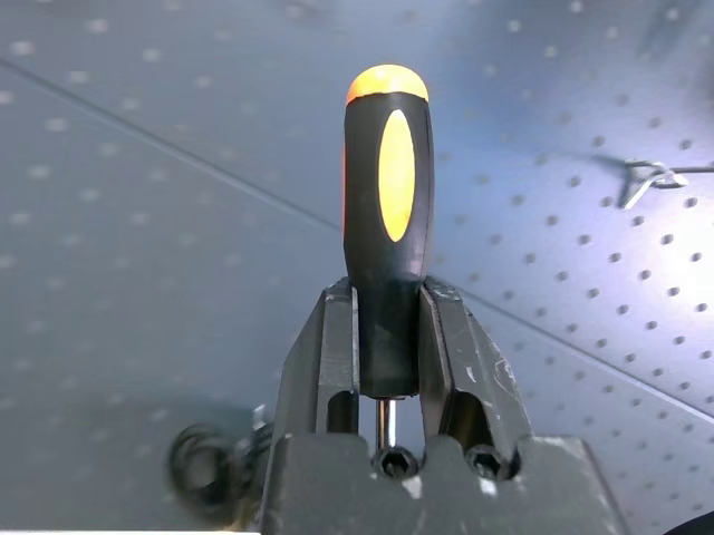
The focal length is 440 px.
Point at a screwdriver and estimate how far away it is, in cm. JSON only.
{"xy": [387, 158], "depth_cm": 11.1}
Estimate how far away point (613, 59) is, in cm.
23.0
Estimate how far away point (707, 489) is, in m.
0.319
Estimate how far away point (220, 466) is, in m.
0.221
